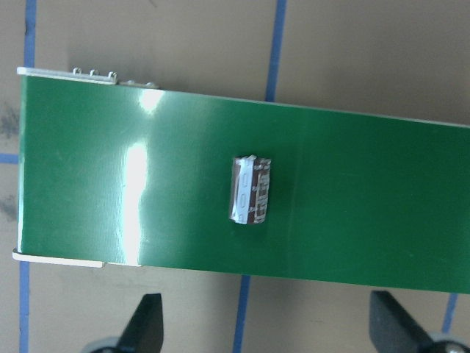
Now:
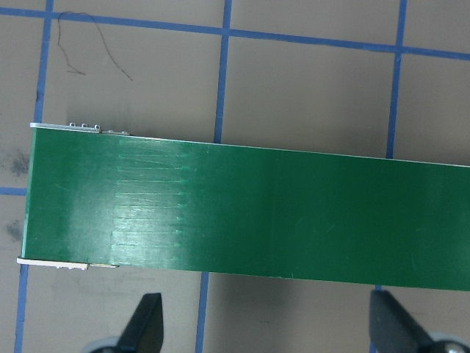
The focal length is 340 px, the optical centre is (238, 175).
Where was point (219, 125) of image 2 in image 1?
[275, 75]
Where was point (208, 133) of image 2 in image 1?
[258, 86]
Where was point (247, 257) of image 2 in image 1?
[314, 257]
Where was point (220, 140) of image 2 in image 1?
[274, 97]
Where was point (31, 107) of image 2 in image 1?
[20, 44]
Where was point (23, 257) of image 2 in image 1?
[19, 251]
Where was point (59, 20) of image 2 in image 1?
out of view
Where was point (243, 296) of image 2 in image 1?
[294, 293]
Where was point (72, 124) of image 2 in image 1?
[76, 71]
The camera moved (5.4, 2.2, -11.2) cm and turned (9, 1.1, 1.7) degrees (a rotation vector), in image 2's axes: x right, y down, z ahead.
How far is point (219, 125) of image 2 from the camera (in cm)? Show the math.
Match in image 1: (275, 75)
Lens distortion: small
With the camera's turn undone = (275, 75) rotated by (-9, -1.1, -1.7) degrees = (265, 130)
Shift in x = 265 − 219 = 46 px
Pixels from centre = 265 − 238 = 27 px
Depth = (focal length × move right − pixels from centre × move ahead) ÷ shift = (340 × 5.4 − 27 × (-11.2)) ÷ 46 = (1836 − (-302.4)) ÷ 46 = 2138.4 ÷ 46 = 46.5 cm
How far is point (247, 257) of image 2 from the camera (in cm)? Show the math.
Match in image 1: (314, 257)
Lens distortion: small
With the camera's turn undone = (314, 257) rotated by (-9, -1.1, -1.7) degrees = (314, 313)
Shift in x = 314 − 247 = 67 px
Pixels from centre = 314 − 238 = 76 px
Depth = (focal length × move right − pixels from centre × move ahead) ÷ shift = (340 × 5.4 − 76 × (-11.2)) ÷ 67 = (1836 − (-851.2)) ÷ 67 = 2687.2 ÷ 67 = 40.1 cm
